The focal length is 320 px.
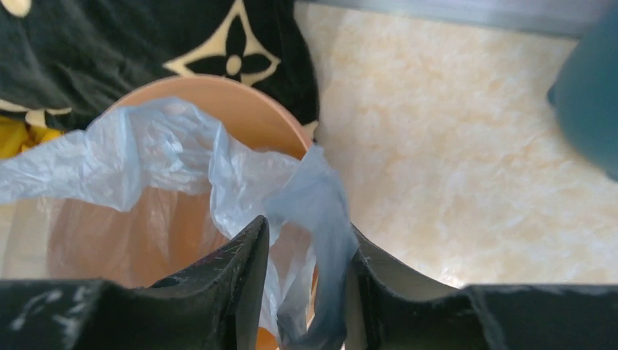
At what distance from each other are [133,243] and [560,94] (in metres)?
0.505

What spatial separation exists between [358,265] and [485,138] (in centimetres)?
40.6

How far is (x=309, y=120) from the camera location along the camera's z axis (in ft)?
1.549

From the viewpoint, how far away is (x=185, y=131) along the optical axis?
224mm

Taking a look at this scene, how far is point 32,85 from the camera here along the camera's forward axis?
0.432 metres

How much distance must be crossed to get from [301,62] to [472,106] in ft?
0.808

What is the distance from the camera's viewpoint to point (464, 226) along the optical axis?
0.410m

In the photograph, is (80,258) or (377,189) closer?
(80,258)

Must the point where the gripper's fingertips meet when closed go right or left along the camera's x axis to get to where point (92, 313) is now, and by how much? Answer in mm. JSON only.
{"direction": "left", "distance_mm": 18}

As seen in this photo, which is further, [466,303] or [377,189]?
[377,189]

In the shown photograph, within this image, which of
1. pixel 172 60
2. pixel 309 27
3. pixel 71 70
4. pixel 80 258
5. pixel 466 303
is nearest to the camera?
pixel 466 303

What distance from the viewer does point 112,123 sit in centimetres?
22.3

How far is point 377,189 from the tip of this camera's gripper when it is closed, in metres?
0.310

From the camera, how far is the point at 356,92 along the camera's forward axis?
47.1 cm

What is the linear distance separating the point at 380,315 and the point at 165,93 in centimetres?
25.8

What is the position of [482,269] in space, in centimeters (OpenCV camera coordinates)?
(21.9, 11.7, 39.7)

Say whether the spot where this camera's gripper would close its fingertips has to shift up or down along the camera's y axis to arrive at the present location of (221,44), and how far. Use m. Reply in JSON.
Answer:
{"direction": "up", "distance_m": 0.178}

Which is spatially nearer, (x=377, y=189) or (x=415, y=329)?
(x=415, y=329)

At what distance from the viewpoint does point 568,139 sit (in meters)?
0.394

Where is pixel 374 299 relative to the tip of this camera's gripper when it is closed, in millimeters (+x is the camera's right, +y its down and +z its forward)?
(18, 6, -82)

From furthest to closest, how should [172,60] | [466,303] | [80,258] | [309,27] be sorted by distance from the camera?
[309,27] → [172,60] → [80,258] → [466,303]

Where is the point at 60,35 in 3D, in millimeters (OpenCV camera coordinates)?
(-294, -168, 369)

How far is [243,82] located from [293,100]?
0.280ft

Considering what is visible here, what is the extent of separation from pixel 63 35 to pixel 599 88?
582 millimetres

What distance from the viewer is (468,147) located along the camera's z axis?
423mm

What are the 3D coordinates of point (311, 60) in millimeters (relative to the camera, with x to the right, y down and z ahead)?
(3, -172, 462)

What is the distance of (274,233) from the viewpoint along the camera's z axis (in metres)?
0.152
